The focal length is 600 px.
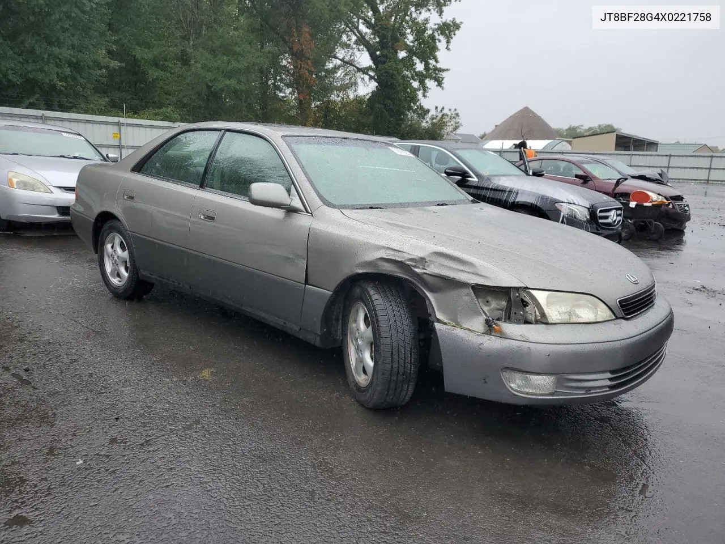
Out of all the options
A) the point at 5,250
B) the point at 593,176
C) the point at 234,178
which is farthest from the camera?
the point at 593,176

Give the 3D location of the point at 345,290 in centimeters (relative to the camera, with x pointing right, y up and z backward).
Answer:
(-10, -11, -349)

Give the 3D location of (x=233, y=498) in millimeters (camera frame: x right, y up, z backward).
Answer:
(-537, -945, -2514)

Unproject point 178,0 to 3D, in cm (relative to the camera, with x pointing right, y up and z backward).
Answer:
(-972, 1429, -3183)

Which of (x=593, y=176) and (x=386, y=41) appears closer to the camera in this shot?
(x=593, y=176)

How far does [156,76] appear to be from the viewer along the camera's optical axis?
3075 centimetres

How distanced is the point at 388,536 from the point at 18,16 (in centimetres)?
2393

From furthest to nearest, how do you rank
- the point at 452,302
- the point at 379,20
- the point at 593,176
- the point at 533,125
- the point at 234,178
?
the point at 533,125 → the point at 379,20 → the point at 593,176 → the point at 234,178 → the point at 452,302

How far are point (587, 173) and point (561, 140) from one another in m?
44.3

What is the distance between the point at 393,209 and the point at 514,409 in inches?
54.6

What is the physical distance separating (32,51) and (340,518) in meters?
23.5

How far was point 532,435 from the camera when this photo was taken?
319 centimetres

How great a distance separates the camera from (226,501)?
249 centimetres

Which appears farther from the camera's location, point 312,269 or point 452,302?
point 312,269

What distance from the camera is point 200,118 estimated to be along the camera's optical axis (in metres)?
32.0

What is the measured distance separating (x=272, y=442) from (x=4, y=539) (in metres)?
1.17

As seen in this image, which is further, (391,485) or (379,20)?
(379,20)

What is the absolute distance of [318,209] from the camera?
3.61m

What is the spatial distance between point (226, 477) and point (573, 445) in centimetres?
174

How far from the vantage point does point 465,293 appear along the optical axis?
9.59ft

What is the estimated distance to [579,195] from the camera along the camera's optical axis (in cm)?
798

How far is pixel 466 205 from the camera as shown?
13.9 feet

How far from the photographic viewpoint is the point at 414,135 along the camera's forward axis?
43500mm
